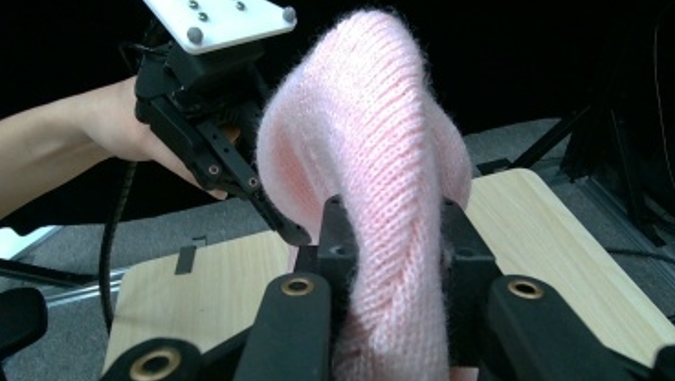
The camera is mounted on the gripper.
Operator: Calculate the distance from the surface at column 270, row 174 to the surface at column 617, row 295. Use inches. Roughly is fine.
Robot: 18 inches
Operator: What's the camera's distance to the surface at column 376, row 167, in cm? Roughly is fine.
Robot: 8 centimetres
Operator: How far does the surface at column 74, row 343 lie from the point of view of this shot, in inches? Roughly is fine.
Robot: 49 inches
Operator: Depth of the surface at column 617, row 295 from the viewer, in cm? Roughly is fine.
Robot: 42 centimetres
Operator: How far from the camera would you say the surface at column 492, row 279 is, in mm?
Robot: 78 millimetres
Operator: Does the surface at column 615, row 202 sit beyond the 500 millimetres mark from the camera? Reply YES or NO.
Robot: YES
